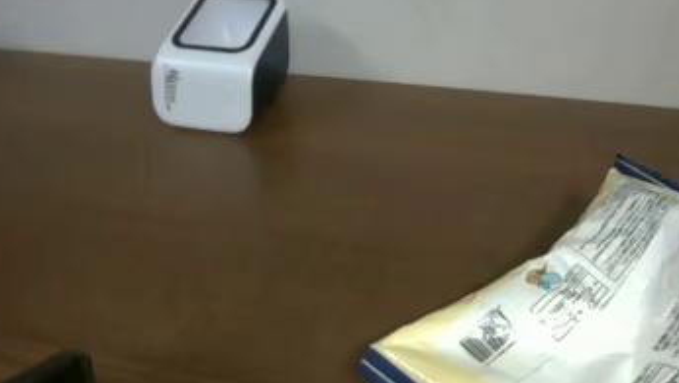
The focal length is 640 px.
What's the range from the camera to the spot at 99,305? 37.5cm
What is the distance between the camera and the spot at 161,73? 53.8cm
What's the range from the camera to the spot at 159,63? 53.6cm
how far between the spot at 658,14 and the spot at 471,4 16.6cm
